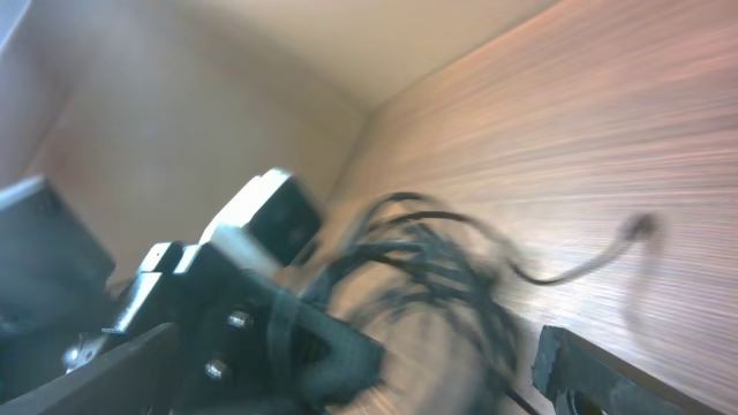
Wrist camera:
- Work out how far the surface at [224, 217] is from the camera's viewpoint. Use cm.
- 20.7 centimeters
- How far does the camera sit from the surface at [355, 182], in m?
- 0.835 meters
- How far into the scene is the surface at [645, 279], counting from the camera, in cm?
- 23.4 centimeters
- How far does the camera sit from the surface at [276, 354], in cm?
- 15.0 centimeters
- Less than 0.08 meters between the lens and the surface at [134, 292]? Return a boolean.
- False
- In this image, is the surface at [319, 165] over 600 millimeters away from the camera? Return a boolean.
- True
